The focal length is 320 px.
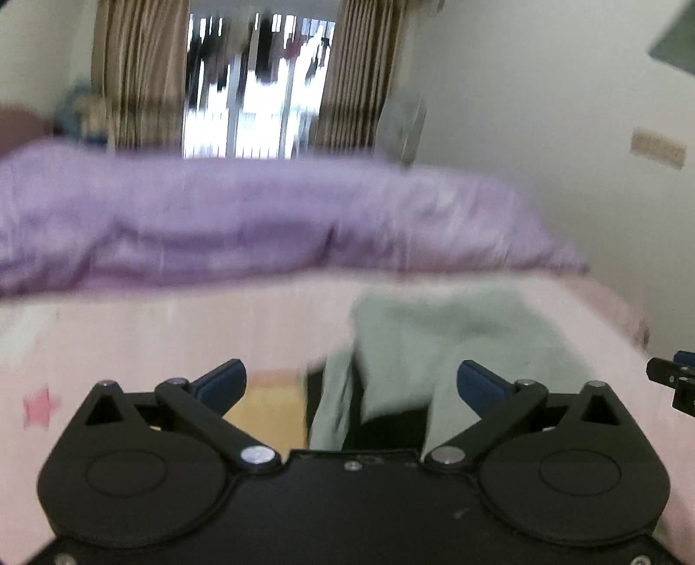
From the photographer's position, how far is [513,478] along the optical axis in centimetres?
4.7

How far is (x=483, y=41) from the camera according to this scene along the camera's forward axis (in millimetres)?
1453

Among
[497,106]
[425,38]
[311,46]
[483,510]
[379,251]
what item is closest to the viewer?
[483,510]

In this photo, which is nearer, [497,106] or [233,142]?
[497,106]

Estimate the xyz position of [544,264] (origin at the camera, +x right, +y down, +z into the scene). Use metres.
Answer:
(0.386, -0.036, 0.573)

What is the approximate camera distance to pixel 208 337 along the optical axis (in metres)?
0.290

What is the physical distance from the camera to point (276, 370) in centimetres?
26.7

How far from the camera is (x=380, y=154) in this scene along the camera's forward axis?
2377 mm

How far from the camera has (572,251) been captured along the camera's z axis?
62.9cm

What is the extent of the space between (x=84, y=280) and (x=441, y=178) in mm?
759

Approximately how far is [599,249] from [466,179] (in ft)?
2.842

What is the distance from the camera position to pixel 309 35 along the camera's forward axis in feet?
7.472

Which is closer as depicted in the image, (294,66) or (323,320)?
(323,320)

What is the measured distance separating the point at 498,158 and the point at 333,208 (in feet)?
4.848

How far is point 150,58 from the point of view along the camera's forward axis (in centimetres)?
143.1

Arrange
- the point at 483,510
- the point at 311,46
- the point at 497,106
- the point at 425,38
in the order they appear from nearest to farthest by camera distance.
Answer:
1. the point at 483,510
2. the point at 497,106
3. the point at 425,38
4. the point at 311,46

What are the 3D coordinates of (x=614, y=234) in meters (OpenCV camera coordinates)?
(1.108, -0.205, 1.028)

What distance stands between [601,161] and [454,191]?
0.977m

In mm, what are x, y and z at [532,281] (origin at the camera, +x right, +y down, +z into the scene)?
(320, -2, 516)

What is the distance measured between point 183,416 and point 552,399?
0.106 m

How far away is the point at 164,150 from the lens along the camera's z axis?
180.1 centimetres

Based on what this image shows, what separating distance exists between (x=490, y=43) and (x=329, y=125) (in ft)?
4.402

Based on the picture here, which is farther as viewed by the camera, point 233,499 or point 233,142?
point 233,142
